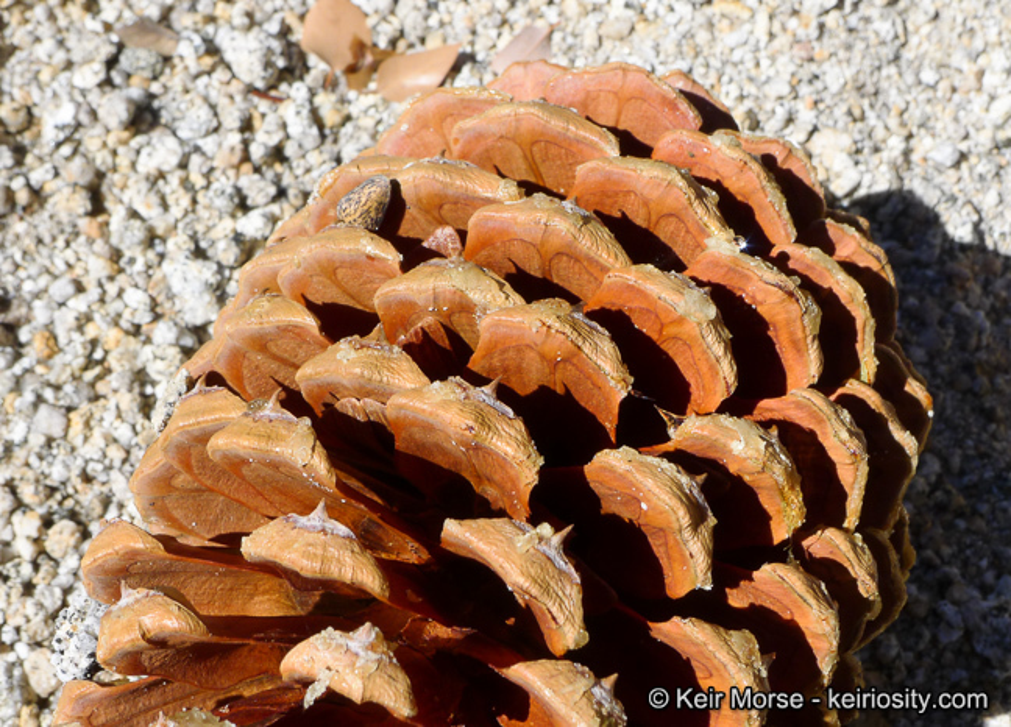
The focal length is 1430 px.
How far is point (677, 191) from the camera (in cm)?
17.2
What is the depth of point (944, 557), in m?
0.212
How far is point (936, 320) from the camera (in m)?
0.222
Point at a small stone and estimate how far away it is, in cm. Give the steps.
Pixel: (251, 55)
Edges: (217, 33), (276, 72)
Apparent size = √((276 - 217)² + (72 - 33)²) = 71 px
Physical size ≈ 1.1 cm
Distance = focal length × physical size / apparent size = 1430 × 1.1 / 71 = 22.2 cm
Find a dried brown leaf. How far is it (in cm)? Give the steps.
Pixel: (414, 72)
Edges: (376, 88), (459, 52)
Apparent size = √((459 - 376)² + (88 - 52)²) = 90 px
Physical size ≈ 1.5 cm
Distance = focal length × physical size / apparent size = 1430 × 1.5 / 90 = 23.8 cm
